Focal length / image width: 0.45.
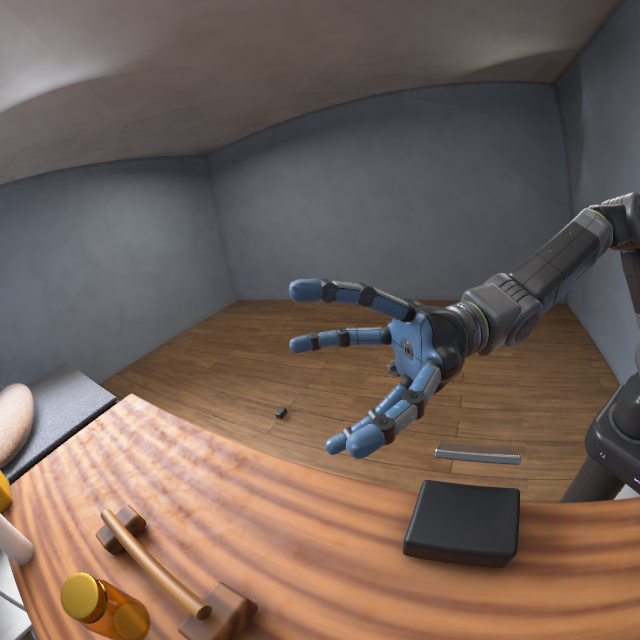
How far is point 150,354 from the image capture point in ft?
11.445

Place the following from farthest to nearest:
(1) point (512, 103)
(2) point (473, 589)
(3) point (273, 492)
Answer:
(1) point (512, 103) > (3) point (273, 492) > (2) point (473, 589)

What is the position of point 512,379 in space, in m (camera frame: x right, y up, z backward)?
(1.459, -0.451, -1.837)

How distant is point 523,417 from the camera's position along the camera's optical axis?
1.475 m

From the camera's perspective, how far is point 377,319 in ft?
10.869

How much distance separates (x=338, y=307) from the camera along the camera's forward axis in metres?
3.897

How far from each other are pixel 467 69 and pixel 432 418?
3.266 metres

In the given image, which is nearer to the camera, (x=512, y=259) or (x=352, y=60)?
(x=352, y=60)

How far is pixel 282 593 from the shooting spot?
0.862 ft

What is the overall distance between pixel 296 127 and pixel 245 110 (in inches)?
35.14

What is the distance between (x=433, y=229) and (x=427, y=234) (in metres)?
0.100

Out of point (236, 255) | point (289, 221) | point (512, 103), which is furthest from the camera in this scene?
point (236, 255)

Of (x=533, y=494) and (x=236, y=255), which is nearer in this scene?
(x=533, y=494)

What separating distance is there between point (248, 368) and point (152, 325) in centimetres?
190.3

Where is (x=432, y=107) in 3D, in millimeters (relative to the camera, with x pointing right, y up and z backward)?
(1297, 2450, -2546)

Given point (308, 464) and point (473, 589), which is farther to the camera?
point (308, 464)

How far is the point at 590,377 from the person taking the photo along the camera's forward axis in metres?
1.542

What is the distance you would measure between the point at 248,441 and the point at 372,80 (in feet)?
11.633

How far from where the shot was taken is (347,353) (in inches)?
106.73

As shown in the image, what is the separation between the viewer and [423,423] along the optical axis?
1.690 meters

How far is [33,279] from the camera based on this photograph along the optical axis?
2068mm

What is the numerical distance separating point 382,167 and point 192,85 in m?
2.330

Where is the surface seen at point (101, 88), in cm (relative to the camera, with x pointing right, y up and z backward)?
(-158.7, 168.2, -118.9)
